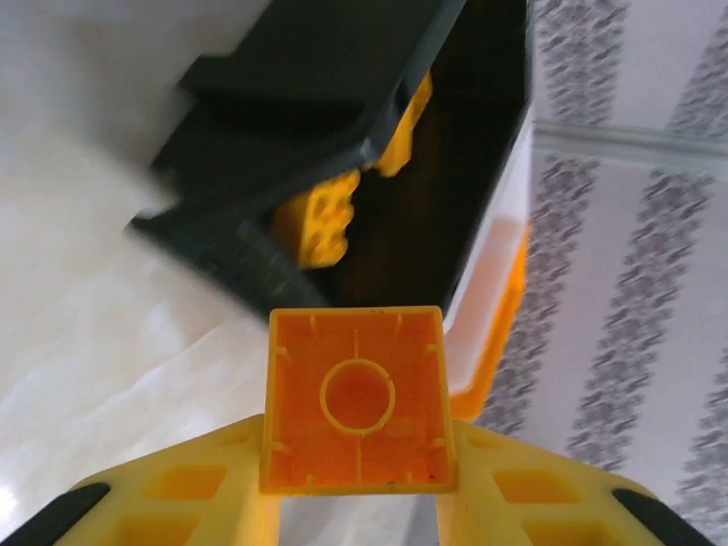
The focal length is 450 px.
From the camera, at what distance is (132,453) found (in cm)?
16.9

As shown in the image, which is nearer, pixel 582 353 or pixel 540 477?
pixel 540 477

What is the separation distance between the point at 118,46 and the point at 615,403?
681 mm

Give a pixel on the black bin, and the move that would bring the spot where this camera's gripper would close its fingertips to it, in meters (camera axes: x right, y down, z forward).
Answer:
(297, 92), offset (-0.016, -0.083, 0.024)

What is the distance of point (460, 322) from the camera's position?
0.319 metres

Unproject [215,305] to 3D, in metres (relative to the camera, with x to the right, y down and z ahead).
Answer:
(-0.059, 0.012, 0.187)

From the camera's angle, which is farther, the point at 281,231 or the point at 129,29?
the point at 281,231

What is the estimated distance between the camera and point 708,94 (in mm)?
445

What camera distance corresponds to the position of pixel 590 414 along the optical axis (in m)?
0.618

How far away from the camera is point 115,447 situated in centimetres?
16.1

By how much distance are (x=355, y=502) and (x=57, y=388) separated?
1.120 feet

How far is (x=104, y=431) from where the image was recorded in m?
0.155

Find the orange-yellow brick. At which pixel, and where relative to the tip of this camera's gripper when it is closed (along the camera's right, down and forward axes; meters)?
(358, 398), offset (0.000, -0.012, -0.011)

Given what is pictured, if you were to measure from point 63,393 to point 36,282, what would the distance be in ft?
0.124

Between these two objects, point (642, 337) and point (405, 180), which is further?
point (642, 337)

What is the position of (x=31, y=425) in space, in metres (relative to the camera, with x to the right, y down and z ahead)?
(-0.097, 0.045, 0.132)

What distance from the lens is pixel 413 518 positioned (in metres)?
0.722

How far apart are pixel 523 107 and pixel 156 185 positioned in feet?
0.624

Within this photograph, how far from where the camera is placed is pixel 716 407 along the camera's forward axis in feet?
1.820
